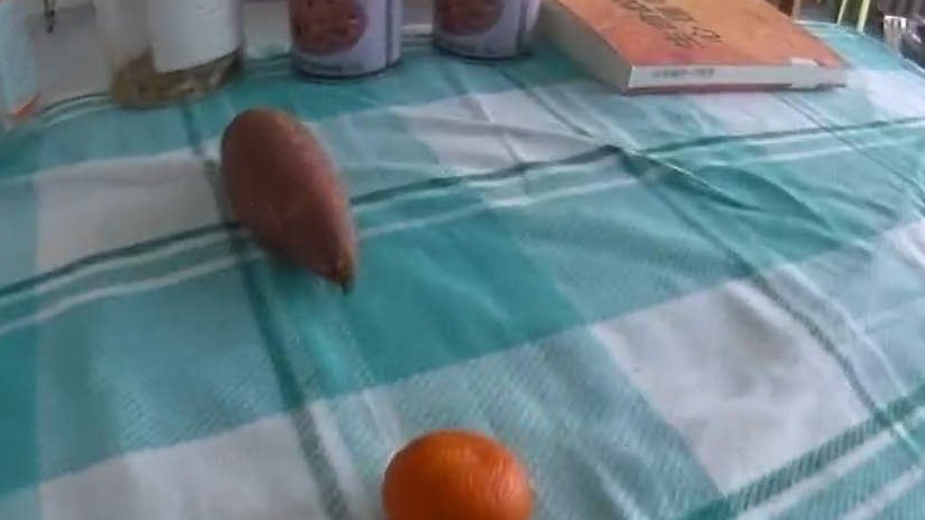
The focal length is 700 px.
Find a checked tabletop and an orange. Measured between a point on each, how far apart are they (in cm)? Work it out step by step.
Checked tabletop: at (807, 317), depth ≈ 23.8 cm
Orange: at (457, 498), depth ≈ 15.3 cm
Gap across the image ≈ 13.9 cm
Depth gap = 23.8 − 15.3 = 8.5 cm
Straight-line distance = √(gap across the image² + depth gap²) = √(13.9² + 8.5²) = 16.3 cm
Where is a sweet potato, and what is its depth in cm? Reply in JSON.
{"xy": [290, 193], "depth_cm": 22.6}
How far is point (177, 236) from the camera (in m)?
0.248
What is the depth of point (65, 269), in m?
0.233
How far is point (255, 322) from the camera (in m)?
0.219
